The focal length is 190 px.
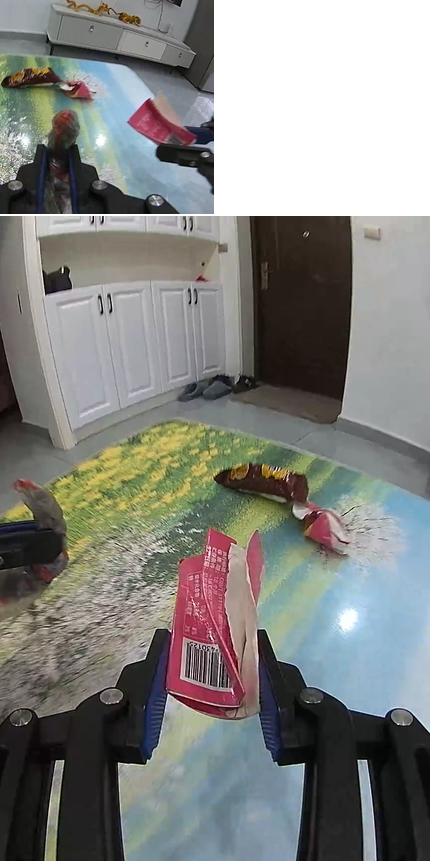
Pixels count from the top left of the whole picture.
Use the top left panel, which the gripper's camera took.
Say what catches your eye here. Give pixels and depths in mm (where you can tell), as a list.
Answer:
- table (135, 91): 460 mm
- crumpled clear plastic wrapper (64, 127)

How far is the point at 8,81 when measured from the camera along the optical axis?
0.976 feet

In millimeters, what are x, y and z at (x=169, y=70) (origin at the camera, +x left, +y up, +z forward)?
(-874, 474, 2394)

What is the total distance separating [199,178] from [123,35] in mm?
1583

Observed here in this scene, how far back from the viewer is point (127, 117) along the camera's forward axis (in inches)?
14.24

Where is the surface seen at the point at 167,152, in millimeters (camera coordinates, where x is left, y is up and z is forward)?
(-57, -41, 160)

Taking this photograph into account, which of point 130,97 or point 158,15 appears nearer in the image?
point 130,97

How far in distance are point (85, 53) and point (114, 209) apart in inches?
71.73

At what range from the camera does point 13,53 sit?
133.8cm

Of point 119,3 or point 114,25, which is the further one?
point 119,3

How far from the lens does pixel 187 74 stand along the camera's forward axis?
2.386m

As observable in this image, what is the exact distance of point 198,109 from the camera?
1794mm

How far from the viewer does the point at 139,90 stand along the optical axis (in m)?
0.466

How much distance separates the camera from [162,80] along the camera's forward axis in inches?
78.71

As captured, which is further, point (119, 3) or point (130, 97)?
point (119, 3)

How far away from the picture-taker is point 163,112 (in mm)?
175

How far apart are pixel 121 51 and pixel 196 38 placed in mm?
1226

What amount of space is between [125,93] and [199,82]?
2160 millimetres
